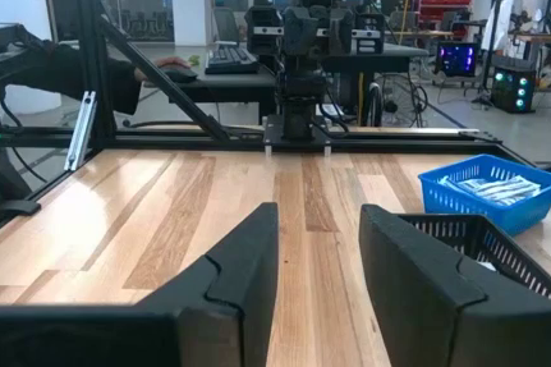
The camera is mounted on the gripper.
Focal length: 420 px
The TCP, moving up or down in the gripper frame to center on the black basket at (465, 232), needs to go 6.7 inches down.
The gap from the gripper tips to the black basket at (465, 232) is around 14.2 inches.
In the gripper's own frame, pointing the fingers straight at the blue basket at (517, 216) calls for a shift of 9.6 inches to the right and 6.7 inches down.
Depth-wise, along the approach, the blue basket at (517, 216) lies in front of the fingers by 11.7 inches.
